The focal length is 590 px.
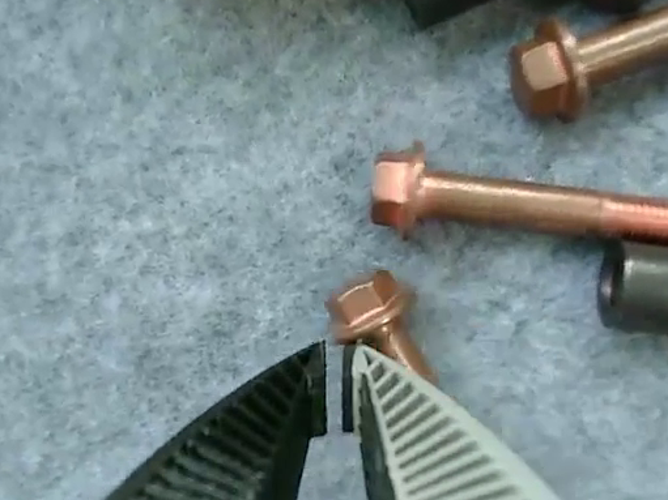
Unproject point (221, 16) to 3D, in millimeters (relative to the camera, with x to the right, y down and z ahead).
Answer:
(-24, -49, 128)

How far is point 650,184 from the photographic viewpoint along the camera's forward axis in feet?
0.38

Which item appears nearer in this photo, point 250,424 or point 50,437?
point 250,424

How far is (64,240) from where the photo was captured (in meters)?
0.14

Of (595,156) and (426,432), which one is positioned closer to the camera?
(426,432)

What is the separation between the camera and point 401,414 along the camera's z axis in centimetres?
9.9

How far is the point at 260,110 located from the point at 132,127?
1.14 inches

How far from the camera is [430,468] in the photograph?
0.09m

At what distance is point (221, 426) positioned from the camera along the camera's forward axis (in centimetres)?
9.8

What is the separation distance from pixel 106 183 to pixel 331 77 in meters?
0.06

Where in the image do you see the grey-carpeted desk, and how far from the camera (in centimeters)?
(107, 154), 13.3 centimeters

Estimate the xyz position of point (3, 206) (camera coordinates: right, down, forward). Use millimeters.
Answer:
(-76, -10, 139)

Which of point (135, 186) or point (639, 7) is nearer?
point (639, 7)

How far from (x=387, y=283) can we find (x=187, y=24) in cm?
7.0

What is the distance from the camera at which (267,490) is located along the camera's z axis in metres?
0.09

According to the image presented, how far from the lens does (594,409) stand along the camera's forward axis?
0.388 ft

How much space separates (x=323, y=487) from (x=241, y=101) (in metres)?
0.09

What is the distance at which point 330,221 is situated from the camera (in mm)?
126
